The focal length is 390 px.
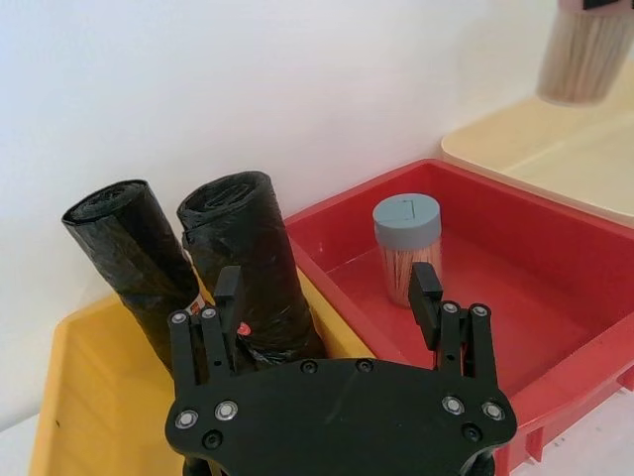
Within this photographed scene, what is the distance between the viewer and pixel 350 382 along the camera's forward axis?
0.11 meters

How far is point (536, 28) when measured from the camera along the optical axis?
441 mm

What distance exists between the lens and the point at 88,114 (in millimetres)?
254

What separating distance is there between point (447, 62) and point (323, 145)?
16.5 centimetres

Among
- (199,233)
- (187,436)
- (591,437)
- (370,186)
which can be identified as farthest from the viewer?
(370,186)

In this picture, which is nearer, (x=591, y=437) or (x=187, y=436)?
(x=187, y=436)

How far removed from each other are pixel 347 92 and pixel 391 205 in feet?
0.37

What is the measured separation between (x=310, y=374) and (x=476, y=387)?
0.157ft

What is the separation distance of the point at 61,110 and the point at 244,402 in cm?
23.7

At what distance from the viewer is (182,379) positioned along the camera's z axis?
12.7 centimetres

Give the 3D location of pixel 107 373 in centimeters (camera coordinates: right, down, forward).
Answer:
(-17.1, 10.9, 31.7)

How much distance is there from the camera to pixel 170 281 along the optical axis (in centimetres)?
23.7

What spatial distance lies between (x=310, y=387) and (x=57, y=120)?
24.5 centimetres

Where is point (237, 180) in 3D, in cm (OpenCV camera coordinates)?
(-4.2, -3.1, 20.9)

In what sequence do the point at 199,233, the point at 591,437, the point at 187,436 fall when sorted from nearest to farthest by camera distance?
the point at 187,436
the point at 199,233
the point at 591,437

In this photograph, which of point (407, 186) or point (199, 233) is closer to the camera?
point (199, 233)

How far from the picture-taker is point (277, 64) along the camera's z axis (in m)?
0.31

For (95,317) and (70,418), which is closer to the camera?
(70,418)

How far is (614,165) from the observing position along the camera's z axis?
18.36 inches

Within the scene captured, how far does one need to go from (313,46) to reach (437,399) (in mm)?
296

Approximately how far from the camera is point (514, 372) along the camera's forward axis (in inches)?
10.46

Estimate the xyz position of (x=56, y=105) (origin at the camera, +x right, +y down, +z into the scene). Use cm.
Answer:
(-16.4, -8.5, 24.4)

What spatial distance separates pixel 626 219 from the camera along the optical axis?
258 millimetres
